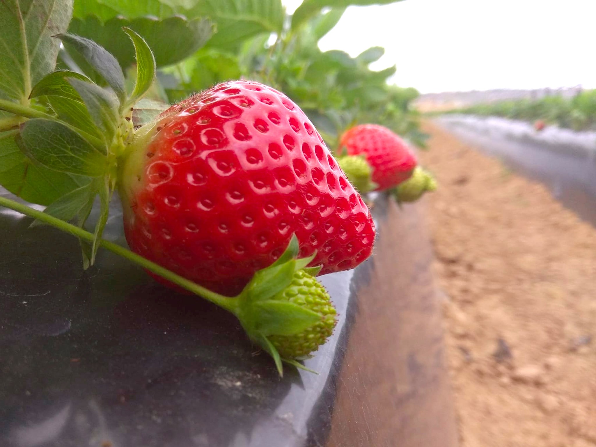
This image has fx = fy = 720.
Where along the depth axis is the ripe red strawberry seen at column 239, row 190, counting from the camera? -> 13.9 centimetres.
Estimate depth: the unripe green strawberry seen at column 312, row 302. -> 12.6 centimetres.
Check whether the distance from the camera to the green sepal seen at column 141, row 66 is below 10 centimetres. Answer yes or no. -> No.
How far off is the small green strawberry seen at column 285, row 308 from whoever took this picture? -> 12.2 centimetres.
At what distance from the camera does the spot at pixel column 54, row 2 appear? -> 13.6 centimetres.
Report the depth value at the spot at pixel column 55, row 26. -> 13.9 centimetres.
Check: the spot at pixel column 240, row 153 nearer than 30 centimetres to camera? Answer yes or no. -> Yes.
